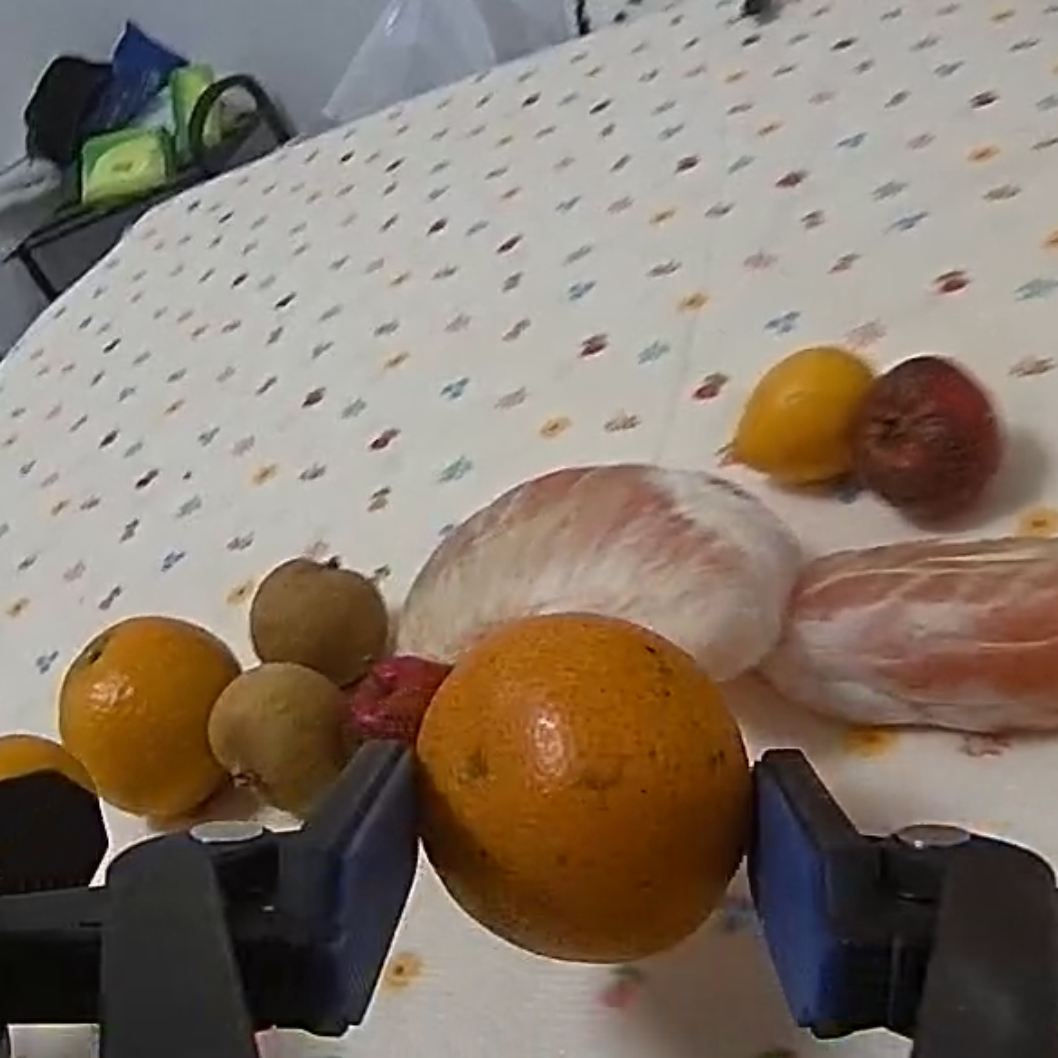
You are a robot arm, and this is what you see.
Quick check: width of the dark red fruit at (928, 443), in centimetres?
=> 2.5
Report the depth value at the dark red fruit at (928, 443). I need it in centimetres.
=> 21.7
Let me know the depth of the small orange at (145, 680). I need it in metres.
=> 0.239
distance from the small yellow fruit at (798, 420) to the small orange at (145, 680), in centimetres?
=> 12.9
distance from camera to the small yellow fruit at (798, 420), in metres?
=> 0.238
